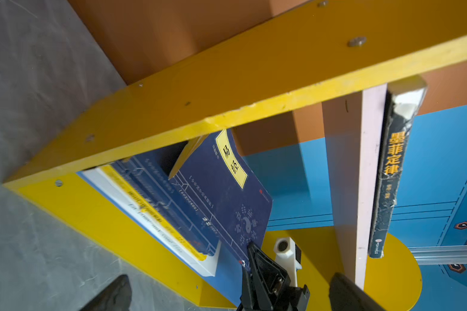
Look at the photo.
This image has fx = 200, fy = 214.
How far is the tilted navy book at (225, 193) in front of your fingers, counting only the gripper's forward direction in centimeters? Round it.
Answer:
17 cm.
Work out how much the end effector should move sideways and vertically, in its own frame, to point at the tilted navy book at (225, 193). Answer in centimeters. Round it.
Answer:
1 cm left / 6 cm down.
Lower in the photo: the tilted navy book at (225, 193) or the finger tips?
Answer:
The finger tips.
